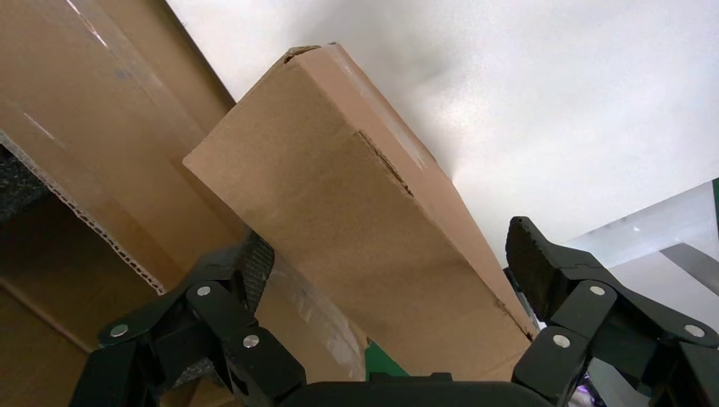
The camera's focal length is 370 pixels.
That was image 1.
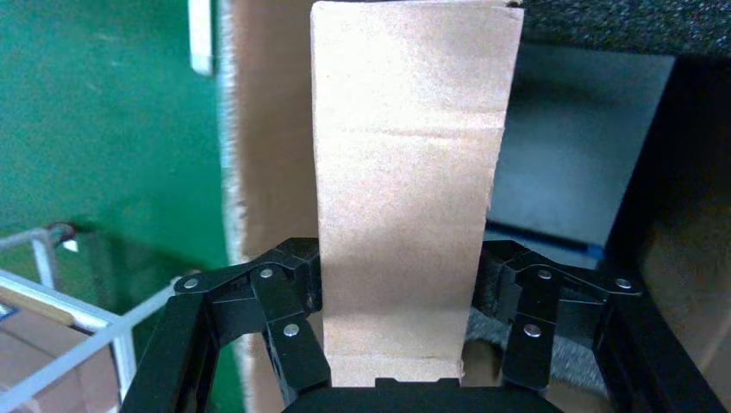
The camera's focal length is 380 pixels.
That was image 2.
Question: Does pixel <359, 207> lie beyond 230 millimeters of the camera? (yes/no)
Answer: No

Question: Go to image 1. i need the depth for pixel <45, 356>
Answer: About 380 millimeters

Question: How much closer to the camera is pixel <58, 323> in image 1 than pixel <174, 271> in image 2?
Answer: 1005 millimeters

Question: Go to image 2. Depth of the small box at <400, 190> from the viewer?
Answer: About 122 millimeters

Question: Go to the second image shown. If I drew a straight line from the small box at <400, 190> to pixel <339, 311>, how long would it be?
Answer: About 53 millimeters

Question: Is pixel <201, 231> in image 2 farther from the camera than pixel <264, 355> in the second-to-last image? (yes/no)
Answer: Yes

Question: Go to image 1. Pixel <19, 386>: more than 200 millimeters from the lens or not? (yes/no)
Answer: Yes

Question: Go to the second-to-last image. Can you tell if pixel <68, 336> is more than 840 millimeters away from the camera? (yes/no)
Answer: No

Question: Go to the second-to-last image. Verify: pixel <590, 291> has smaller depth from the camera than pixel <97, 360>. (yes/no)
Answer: No

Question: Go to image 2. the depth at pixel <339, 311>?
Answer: About 140 millimeters

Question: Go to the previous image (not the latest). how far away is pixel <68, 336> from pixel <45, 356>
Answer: About 28 millimeters

